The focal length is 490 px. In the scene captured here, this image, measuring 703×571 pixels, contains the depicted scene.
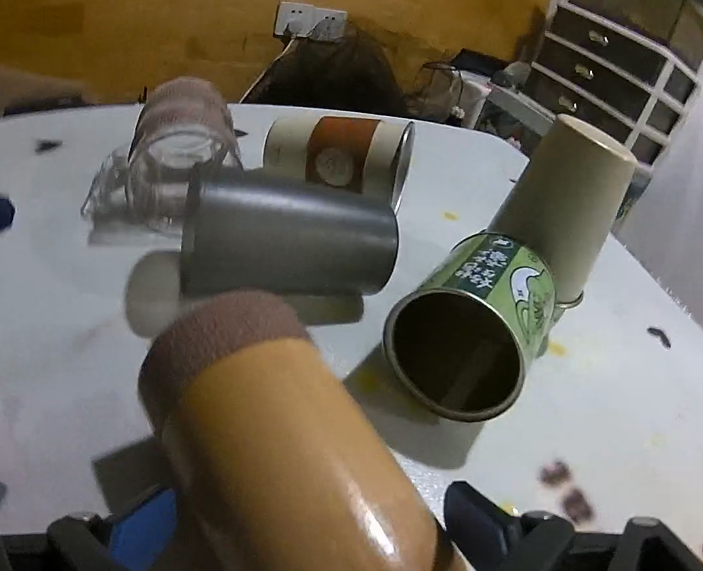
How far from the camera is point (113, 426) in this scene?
0.191 metres

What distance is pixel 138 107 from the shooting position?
478mm

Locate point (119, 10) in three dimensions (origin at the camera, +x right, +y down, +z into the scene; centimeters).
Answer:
(-46.9, -61.5, 84.5)

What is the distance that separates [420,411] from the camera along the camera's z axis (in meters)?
0.245

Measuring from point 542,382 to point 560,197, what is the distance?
11.6 cm

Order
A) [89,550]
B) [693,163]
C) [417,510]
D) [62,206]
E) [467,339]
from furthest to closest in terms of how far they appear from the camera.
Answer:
[693,163]
[62,206]
[467,339]
[417,510]
[89,550]

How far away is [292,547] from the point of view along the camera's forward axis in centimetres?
11.5

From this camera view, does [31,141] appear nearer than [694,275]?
Yes

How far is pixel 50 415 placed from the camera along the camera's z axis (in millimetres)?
185

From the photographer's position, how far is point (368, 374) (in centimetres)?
25.6

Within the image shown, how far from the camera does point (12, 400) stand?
18.4cm

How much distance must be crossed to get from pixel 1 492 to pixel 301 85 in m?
0.990

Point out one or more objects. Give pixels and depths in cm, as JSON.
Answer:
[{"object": "white table", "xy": [632, 440], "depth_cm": 27.3}]

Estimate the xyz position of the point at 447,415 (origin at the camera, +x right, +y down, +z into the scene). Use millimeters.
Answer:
(50, 65, 240)

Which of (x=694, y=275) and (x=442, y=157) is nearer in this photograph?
(x=442, y=157)

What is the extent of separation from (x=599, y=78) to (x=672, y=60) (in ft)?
0.586

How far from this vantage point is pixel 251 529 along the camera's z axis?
12.2 centimetres

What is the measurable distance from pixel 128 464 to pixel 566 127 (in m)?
0.288
